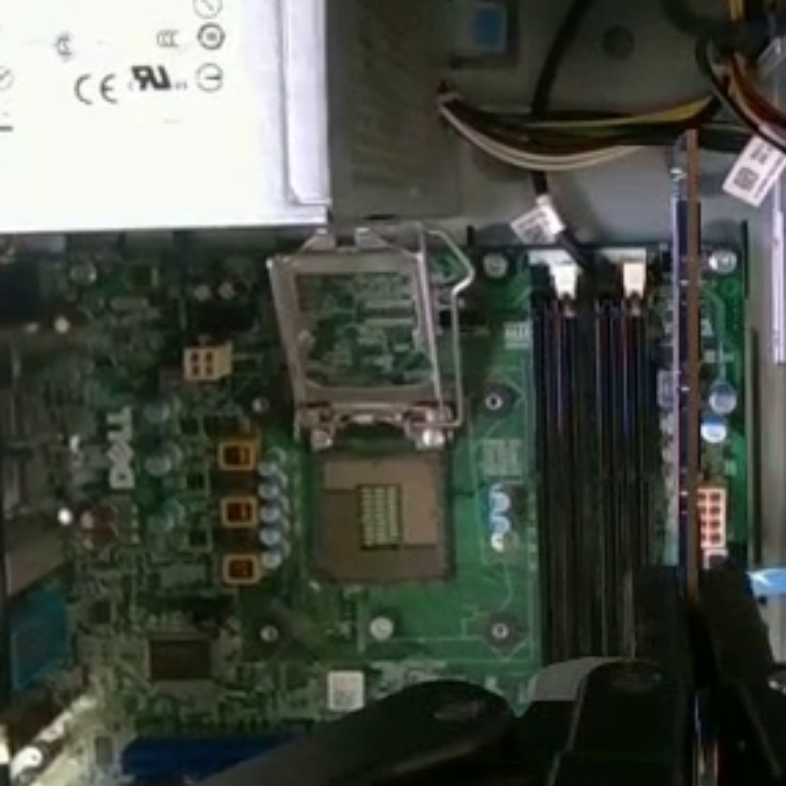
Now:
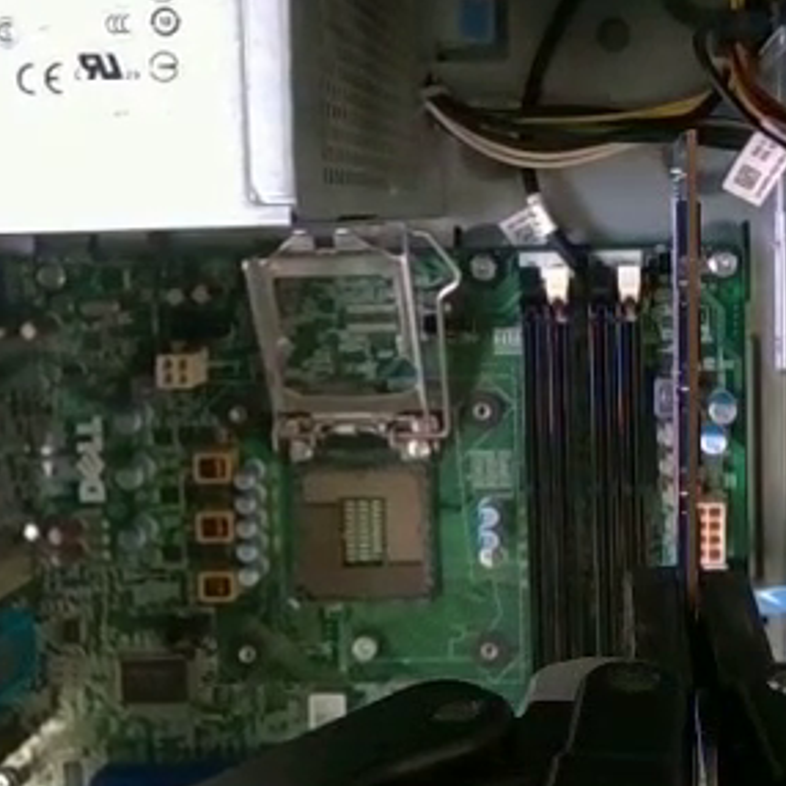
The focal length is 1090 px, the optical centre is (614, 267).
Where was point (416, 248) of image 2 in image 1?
[432, 246]
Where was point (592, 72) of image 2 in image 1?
[598, 78]
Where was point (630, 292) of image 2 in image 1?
[635, 288]
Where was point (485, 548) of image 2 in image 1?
[496, 532]
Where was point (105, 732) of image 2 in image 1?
[134, 708]
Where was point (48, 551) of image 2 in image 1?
[80, 534]
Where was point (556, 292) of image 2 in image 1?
[565, 288]
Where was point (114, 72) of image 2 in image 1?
[163, 83]
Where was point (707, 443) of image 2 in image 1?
[708, 432]
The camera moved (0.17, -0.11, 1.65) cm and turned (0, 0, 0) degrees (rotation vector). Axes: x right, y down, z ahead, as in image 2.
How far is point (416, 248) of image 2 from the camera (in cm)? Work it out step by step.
In image 1: (432, 246)
Lens distortion: small
Corrected for the turn = (432, 246) rotated by (0, 0, 0) degrees = (432, 246)
Shift in x = 432 - 416 = 16 px
Pixels from centre = 432 - 614 = -182 px
Depth = (focal length * move right - pixels from centre * move ahead) / shift = (1090 * 0.17 - (-182) * 1.65) / 16 = (185.3 - (-300.3)) / 16 = 485.6 / 16 = 30.4 cm
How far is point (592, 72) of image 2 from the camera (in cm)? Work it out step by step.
In image 1: (598, 78)
Lens distortion: small
Corrected for the turn = (598, 78) rotated by (0, 0, 0) degrees = (598, 78)
Shift in x = 598 - 592 = 6 px, too small to triangulate
Depth: about 33.2 cm
